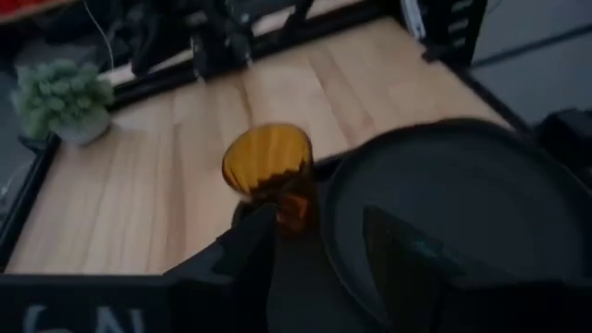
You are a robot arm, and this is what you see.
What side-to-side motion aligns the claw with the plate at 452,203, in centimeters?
right 15.8 centimeters
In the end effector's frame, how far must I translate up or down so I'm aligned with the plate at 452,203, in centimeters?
down 9.1 centimeters
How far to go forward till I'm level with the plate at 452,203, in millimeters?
197 millimeters
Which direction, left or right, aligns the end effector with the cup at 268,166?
left
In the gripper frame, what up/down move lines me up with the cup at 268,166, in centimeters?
down 5.3 centimeters
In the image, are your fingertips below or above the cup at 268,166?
below
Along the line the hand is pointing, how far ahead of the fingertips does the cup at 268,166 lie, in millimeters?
211 millimeters
